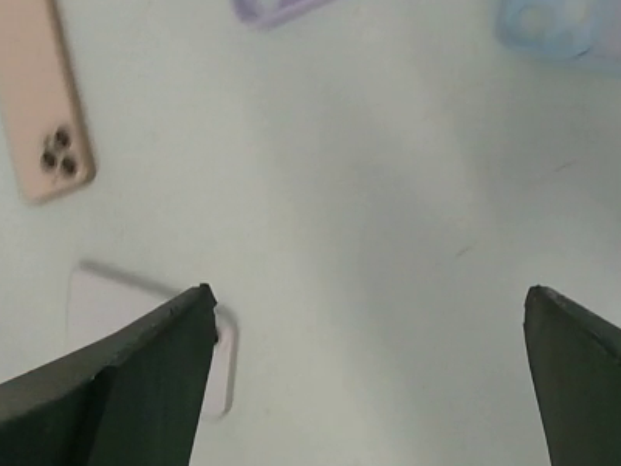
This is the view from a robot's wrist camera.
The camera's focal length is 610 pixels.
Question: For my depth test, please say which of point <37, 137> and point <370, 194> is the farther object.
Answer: point <37, 137>

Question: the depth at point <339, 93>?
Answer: 12.5 in

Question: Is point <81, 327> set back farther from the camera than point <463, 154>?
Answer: yes

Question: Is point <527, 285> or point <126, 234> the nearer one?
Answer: point <527, 285>

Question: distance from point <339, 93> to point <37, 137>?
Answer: 9.6 in

